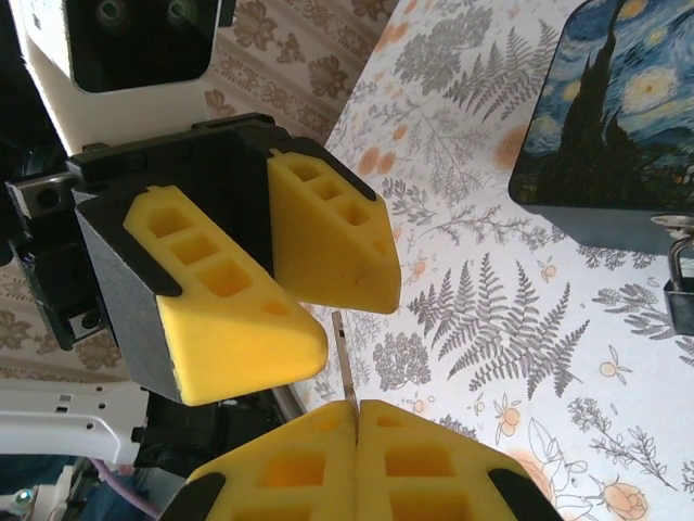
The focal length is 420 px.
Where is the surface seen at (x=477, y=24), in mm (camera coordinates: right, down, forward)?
(135, -250, 446)

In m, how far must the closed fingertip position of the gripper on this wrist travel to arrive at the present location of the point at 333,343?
0.366

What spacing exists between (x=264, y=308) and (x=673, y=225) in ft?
0.604

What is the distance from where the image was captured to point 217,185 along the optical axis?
152mm

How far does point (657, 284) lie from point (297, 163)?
0.698ft

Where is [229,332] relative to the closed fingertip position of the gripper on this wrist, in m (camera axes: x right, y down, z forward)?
(-0.028, -0.019, 0.001)

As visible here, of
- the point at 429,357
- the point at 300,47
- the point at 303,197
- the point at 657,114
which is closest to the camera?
the point at 303,197

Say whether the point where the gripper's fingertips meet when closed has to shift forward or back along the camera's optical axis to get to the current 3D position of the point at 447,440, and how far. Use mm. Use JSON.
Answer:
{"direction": "back", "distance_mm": 21}

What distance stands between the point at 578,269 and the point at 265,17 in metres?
0.578

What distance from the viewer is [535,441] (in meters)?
0.255

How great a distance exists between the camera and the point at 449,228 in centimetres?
37.6

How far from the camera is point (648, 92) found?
0.639 ft

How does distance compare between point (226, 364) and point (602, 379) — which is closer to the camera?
point (226, 364)

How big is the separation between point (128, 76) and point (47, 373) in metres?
0.706

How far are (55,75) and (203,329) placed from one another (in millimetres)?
87

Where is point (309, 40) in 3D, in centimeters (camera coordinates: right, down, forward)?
(-6.4, -34.5, 66.2)

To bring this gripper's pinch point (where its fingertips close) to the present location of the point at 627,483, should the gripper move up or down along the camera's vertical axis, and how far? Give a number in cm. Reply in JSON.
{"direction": "down", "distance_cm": 7.8}

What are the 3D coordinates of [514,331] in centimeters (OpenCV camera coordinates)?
(11.3, 4.9, 29.1)

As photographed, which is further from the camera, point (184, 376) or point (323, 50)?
point (323, 50)

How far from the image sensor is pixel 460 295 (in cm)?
33.9

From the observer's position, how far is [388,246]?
130 mm

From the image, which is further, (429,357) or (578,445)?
(429,357)

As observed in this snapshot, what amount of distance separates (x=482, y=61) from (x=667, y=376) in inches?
12.98

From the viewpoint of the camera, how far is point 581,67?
0.751ft

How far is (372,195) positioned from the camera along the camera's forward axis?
0.146 metres

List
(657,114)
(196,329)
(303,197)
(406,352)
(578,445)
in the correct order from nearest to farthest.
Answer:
1. (196,329)
2. (303,197)
3. (657,114)
4. (578,445)
5. (406,352)

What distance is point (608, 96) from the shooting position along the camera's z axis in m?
0.211
